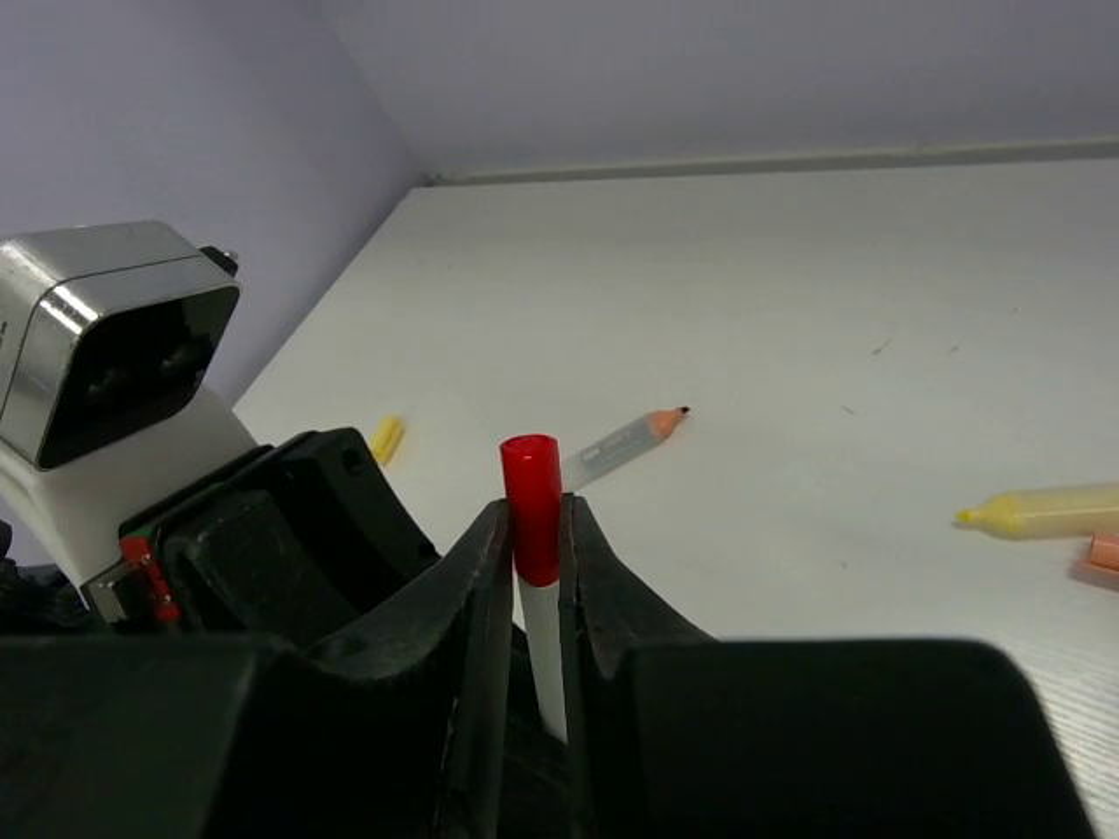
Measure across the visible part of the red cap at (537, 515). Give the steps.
True size ≈ 3.2 cm
Edge pixels: (527, 435), (546, 586)
Apparent size = √((546 - 527)² + (586 - 435)²) = 152 px
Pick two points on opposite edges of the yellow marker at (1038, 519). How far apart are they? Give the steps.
True size ≈ 2.3 cm
Edge pixels: (1036, 491), (1040, 537)
Apparent size = √((1040 - 1036)² + (537 - 491)²) = 46 px
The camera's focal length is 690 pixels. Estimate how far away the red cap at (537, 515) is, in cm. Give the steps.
Depth = focal length · true size / apparent size = 690 · 3.2 / 152 = 14.5 cm
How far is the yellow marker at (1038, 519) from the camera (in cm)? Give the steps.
Depth = focal length · true size / apparent size = 690 · 2.3 / 46 = 34.5 cm
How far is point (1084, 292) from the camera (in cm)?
41.4
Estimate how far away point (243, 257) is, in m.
0.772
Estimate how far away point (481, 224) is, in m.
0.772
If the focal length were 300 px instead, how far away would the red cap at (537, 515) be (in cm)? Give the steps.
Depth = focal length · true size / apparent size = 300 · 3.2 / 152 = 6.3 cm
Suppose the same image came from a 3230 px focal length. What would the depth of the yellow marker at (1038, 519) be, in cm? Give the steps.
Depth = focal length · true size / apparent size = 3230 · 2.3 / 46 = 161.5 cm
